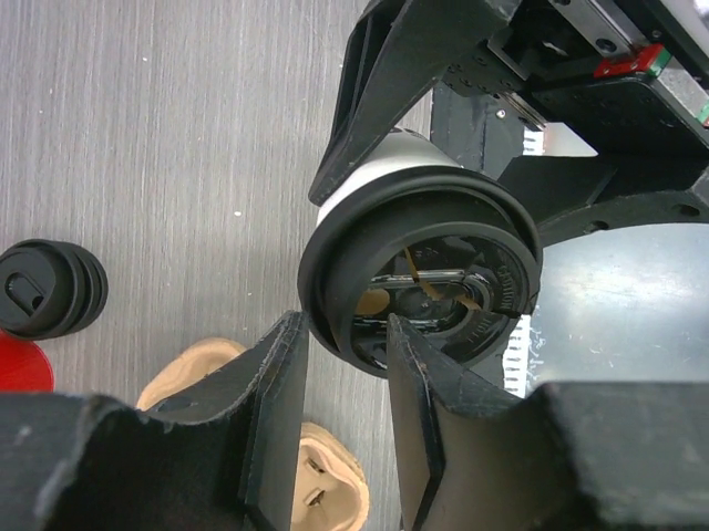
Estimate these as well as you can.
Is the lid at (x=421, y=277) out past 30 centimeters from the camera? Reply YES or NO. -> NO
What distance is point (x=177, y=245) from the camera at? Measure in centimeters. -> 42.4
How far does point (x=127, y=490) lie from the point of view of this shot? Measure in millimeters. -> 37
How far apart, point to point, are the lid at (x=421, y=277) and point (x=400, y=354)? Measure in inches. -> 1.7
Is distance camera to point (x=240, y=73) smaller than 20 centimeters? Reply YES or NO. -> NO
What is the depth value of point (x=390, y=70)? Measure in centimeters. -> 13.9
